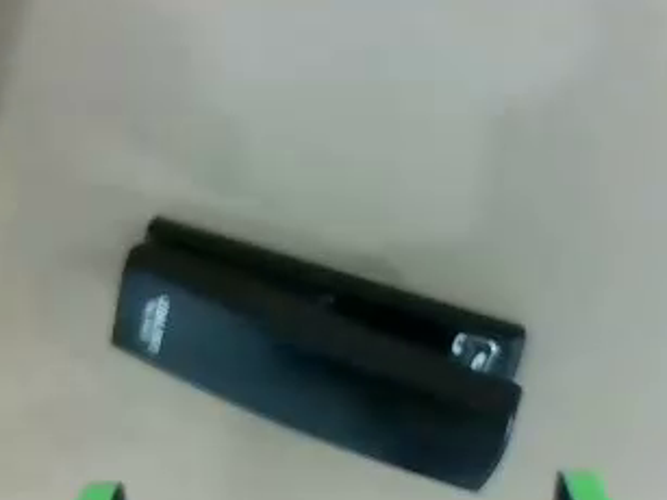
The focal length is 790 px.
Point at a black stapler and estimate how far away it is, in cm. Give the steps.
Position in the image: (396, 375)
Edge pixels: (120, 294), (513, 413)
Apparent span = √((513 − 120)² + (413 − 294)²) = 411 px
Physical span ≈ 10.7 cm
Depth = focal length × physical span ÷ apparent span = 790 × 10.7 ÷ 411 = 20.6 cm
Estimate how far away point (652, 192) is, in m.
0.215
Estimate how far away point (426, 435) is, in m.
0.193
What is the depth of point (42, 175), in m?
0.229
